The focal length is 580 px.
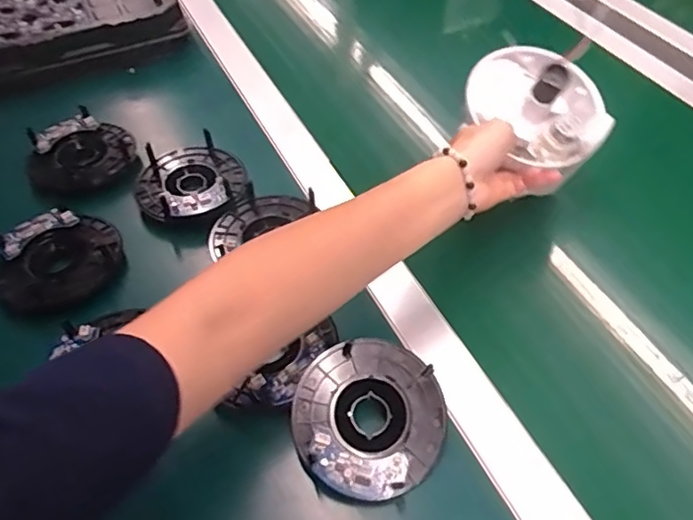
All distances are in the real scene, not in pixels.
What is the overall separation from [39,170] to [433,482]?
1.507ft

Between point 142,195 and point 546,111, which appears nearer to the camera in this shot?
point 546,111

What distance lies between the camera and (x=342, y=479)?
14.41 inches

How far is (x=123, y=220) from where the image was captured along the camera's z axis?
53.4cm

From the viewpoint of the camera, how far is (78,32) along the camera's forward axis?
67.5 centimetres

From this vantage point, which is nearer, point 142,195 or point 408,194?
point 408,194

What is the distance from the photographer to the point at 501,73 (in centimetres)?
50.5

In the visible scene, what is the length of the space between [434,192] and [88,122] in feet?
1.285

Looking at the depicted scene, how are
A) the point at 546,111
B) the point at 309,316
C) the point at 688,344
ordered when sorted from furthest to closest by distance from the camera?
the point at 688,344 → the point at 546,111 → the point at 309,316

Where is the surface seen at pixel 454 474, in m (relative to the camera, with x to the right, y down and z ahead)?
(0.072, 0.142, 0.383)

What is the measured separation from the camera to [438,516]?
14.68 inches

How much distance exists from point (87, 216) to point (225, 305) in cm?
27.0

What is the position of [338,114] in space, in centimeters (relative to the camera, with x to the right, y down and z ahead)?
(-2.3, -42.5, 168.6)

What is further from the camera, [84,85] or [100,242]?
[84,85]

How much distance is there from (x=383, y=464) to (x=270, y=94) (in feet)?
3.024

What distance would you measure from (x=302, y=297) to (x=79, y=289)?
0.749 feet

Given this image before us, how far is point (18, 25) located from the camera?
2.335ft

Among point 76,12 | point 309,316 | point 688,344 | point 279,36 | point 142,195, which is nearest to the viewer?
point 309,316

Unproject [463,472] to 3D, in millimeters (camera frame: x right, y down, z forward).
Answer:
(78, 141, 383)

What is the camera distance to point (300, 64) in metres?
1.570

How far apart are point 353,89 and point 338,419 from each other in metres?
1.373

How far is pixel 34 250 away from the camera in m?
0.497

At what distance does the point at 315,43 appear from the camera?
1485mm
